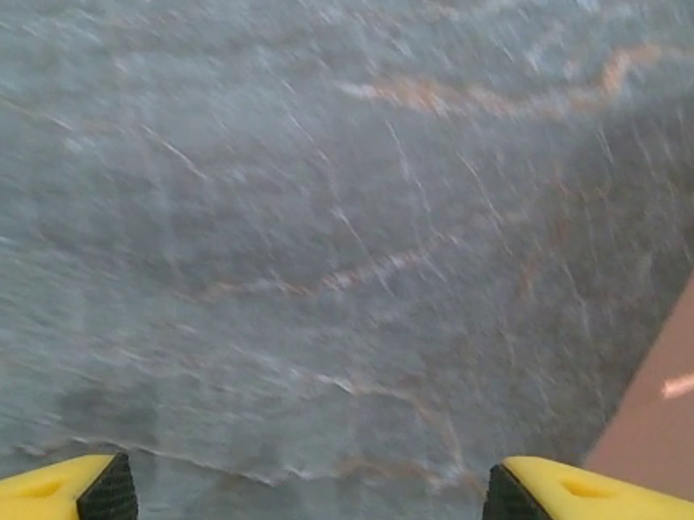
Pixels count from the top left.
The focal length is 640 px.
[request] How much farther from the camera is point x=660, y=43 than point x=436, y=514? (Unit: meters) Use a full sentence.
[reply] Behind point x=436, y=514, at a greater camera distance, sits point x=660, y=43, by 0.075 metres.
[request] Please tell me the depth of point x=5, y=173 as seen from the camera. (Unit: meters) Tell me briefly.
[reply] The distance from the camera to point x=5, y=173 is 0.135 metres.
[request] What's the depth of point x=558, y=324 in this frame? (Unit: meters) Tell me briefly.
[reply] The photo places point x=558, y=324 at a depth of 0.180 metres.
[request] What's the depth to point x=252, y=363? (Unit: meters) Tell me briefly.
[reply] Point x=252, y=363 has a depth from the camera of 0.145 metres.
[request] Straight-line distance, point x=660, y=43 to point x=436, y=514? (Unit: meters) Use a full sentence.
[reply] The direct distance between point x=660, y=43 and point x=436, y=514 works out to 0.178 metres.
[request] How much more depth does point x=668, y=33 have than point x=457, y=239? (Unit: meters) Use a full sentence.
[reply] Measured from the camera, point x=668, y=33 sits behind point x=457, y=239 by 0.056 metres.
